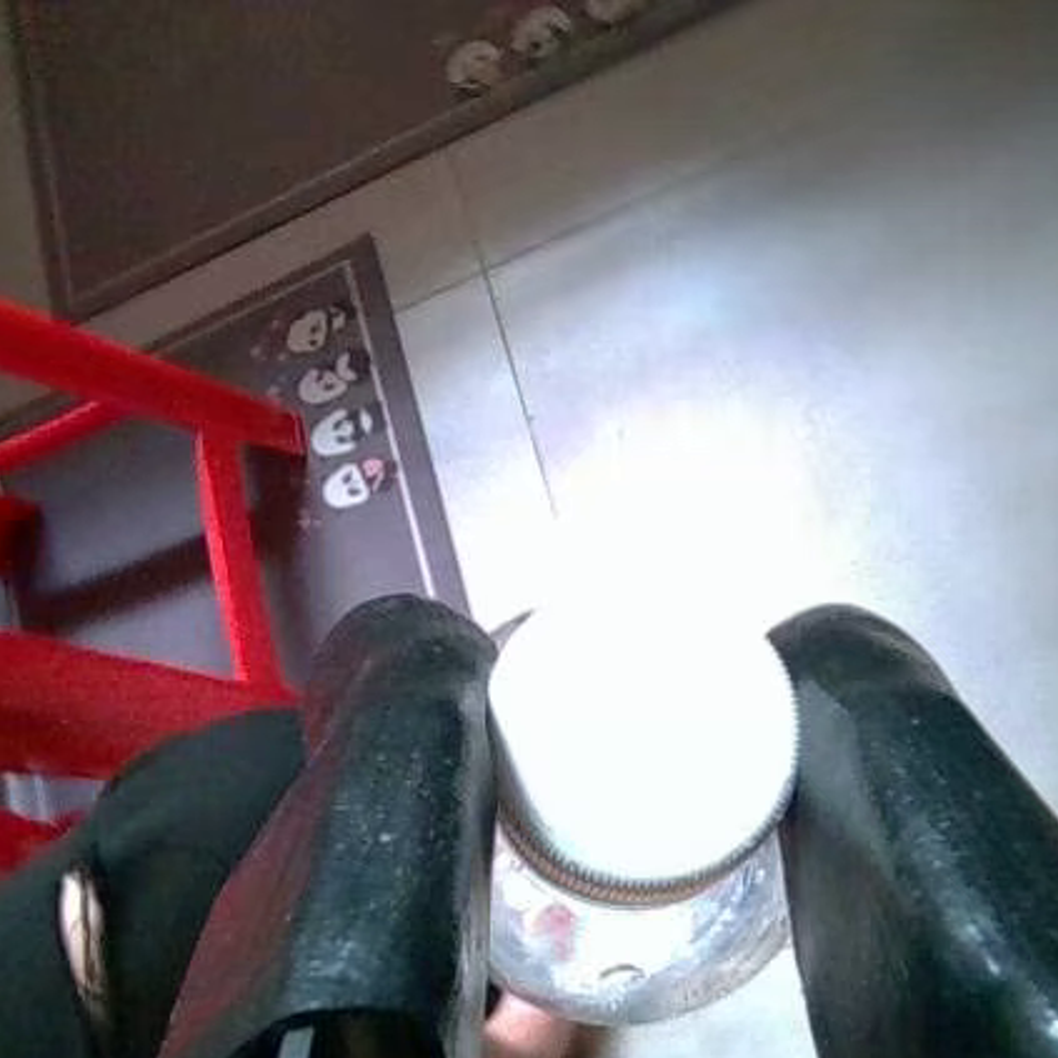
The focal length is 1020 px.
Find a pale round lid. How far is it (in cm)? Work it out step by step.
Position in the image: (641, 719)
Endpoints: (644, 611), (644, 899)
Apparent size = 899 - 611 = 288 px
Real size ≈ 2.4 cm
Distance = focal length · real size / apparent size = 1020 · 2.4 / 288 = 8.5 cm
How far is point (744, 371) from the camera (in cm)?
82.1
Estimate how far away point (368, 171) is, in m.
0.97
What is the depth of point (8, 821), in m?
0.95
